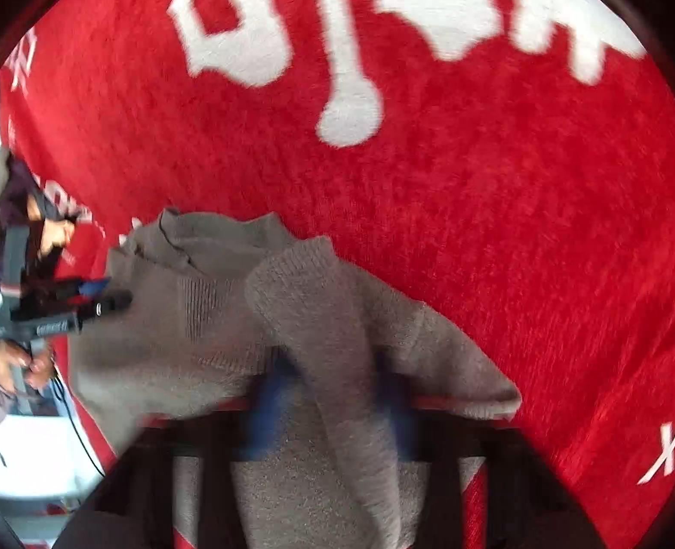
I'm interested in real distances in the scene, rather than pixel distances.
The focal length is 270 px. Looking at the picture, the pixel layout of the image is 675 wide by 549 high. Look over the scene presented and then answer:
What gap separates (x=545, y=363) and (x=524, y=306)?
35mm

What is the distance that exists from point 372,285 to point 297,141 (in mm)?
78

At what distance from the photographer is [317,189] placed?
130mm

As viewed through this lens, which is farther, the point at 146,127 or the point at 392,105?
the point at 146,127

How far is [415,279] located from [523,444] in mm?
100

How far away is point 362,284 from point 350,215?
0.118ft

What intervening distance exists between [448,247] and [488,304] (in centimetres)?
3.8

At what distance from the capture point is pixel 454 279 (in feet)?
0.418

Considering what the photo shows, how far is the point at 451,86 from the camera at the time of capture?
6.7 centimetres

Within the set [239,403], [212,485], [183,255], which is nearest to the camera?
[212,485]

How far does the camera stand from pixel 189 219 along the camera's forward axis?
0.562 ft

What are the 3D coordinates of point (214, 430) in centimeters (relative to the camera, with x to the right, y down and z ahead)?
(-3.6, 4.6, 6.2)

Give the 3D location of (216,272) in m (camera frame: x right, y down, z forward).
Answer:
(-0.086, -0.002, 0.173)

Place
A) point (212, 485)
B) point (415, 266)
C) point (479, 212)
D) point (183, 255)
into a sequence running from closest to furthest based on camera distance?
point (212, 485)
point (479, 212)
point (415, 266)
point (183, 255)

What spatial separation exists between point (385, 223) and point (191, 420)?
0.389 feet

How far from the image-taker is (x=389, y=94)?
0.079m

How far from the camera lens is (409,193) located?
4.41 inches

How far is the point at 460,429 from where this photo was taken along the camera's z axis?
0.209 feet

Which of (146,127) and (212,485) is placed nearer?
(212,485)

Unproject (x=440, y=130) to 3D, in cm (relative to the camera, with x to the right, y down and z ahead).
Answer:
(3.8, -5.4, 8.3)

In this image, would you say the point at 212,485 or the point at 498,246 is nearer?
the point at 212,485

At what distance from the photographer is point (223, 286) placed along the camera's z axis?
0.164 meters

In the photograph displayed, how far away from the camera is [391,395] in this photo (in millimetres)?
87
